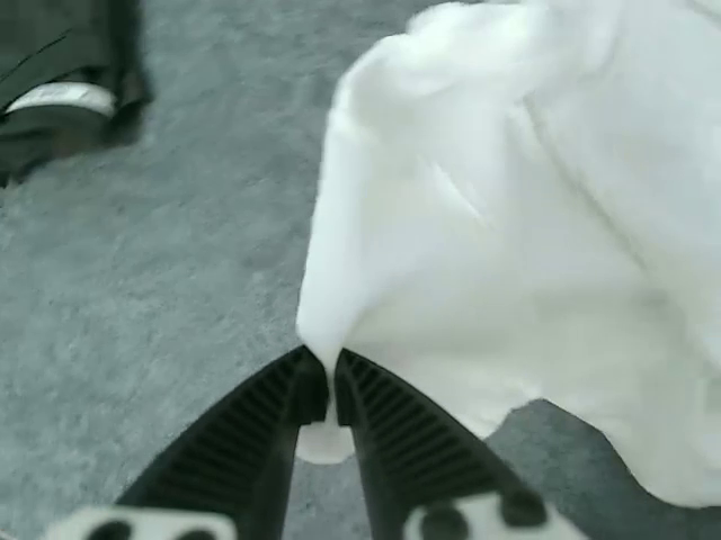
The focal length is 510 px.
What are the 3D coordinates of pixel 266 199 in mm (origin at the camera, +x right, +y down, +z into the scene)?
(-50, -39, 276)

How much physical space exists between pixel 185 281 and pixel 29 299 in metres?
0.093

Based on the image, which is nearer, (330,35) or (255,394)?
(255,394)

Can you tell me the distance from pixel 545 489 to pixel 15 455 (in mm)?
293

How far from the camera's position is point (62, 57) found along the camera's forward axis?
256 mm

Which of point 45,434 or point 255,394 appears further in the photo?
point 45,434

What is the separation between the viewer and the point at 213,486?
83 millimetres

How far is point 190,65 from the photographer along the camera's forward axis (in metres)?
0.280

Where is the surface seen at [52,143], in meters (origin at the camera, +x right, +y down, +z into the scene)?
(-0.160, -0.067, 0.266)

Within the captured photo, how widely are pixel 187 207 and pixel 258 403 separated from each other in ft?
0.657

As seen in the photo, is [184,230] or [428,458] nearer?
[428,458]

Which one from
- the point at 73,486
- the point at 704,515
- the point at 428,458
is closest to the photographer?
the point at 428,458

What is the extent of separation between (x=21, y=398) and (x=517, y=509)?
308mm

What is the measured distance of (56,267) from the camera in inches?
11.39

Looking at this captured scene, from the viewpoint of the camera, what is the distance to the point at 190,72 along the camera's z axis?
280mm

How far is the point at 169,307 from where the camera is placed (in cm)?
28.2

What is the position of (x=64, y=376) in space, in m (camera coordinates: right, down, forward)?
(-0.166, 0.059, 0.288)

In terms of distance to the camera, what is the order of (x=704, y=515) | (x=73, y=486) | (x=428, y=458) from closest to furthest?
(x=428, y=458), (x=704, y=515), (x=73, y=486)

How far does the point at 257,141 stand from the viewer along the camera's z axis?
276mm

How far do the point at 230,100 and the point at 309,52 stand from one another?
0.050m

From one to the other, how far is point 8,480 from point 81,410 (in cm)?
6.4

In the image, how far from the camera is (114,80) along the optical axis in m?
0.267

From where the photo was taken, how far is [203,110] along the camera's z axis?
0.279m
